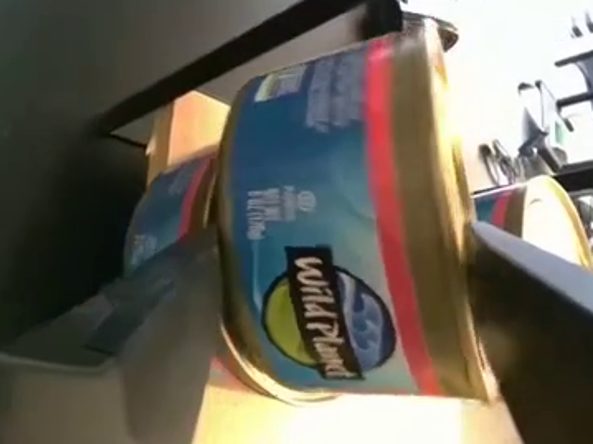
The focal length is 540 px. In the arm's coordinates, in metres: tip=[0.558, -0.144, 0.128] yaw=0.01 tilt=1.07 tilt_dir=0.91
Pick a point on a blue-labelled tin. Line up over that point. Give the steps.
Blue-labelled tin: at (339, 235)
Spot straight below the gripper: (353, 244)
Error right in the image ≈ -0.012 m
Error up in the image ≈ -0.001 m
Image right, in the arm's axes = (cos(yaw), sin(yaw)) = (cos(0.01), sin(0.01)) = (1.000, 0.010)
Image up, in the arm's axes = (-sin(yaw), cos(yaw)) = (-0.010, 1.000)
Move = error right × image right + error up × image up = -0.012 × (1.000, 0.010) + (-0.001) × (-0.010, 1.000) = (-0.012, -0.001) m
New position = tip + move = (0.558, -0.144) + (-0.012, -0.001) = (0.546, -0.145) m
Length of the move = √((-0.012)² + (-0.001)²) = 0.012 m
Lined up before the move (within 0.02 m)? 0.012 < 0.02, so yes
